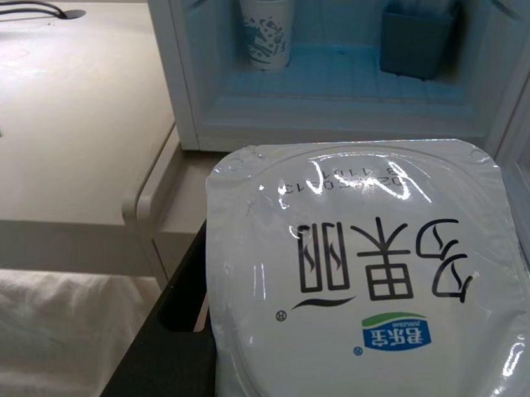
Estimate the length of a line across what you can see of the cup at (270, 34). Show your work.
Physical size ~ 5.9 cm
Edge pixels: (244, 34), (290, 34)
Size in the image = 290 - 244 = 46 px
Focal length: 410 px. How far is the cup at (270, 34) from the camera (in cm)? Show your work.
Distance from the camera = focal length * physical size / size in the image = 410 * 5.9 / 46 = 52.6 cm
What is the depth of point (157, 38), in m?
0.406
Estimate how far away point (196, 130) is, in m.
0.479
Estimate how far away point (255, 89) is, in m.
0.518
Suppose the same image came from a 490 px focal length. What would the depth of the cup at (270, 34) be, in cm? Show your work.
Distance from the camera = focal length * physical size / size in the image = 490 * 5.9 / 46 = 62.8 cm
